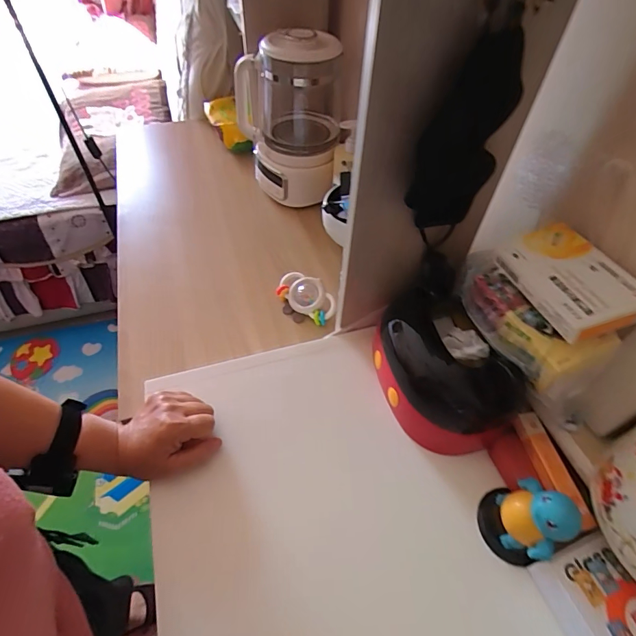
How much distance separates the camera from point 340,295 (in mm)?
549

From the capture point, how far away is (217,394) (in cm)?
51.0

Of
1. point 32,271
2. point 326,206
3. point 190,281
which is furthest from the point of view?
point 32,271

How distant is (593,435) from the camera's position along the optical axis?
16.20 inches

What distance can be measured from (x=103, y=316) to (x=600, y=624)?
1.615 metres

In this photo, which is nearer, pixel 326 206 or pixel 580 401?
pixel 580 401

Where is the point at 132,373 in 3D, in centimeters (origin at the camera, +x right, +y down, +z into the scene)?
(-29.4, 8.8, 63.0)

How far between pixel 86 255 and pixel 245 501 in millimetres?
1219

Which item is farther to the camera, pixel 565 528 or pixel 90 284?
pixel 90 284

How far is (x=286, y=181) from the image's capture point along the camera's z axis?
84.9 centimetres

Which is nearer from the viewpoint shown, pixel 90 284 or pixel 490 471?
pixel 490 471

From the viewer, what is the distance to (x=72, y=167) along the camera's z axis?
127.2 centimetres

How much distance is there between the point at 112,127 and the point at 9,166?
1.242 feet

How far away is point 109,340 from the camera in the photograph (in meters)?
1.535

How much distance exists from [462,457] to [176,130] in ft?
3.956

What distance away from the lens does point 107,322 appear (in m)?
1.542

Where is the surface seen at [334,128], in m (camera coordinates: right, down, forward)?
(0.034, -0.404, 0.846)

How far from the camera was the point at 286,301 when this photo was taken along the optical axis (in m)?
0.711

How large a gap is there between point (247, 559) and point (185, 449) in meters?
0.144

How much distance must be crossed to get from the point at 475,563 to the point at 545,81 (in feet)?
1.564

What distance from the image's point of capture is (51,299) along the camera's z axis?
4.684 feet

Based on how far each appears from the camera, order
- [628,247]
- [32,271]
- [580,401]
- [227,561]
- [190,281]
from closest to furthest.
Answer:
[628,247], [580,401], [227,561], [190,281], [32,271]

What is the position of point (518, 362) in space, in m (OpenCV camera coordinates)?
(0.182, 0.041, 0.361)
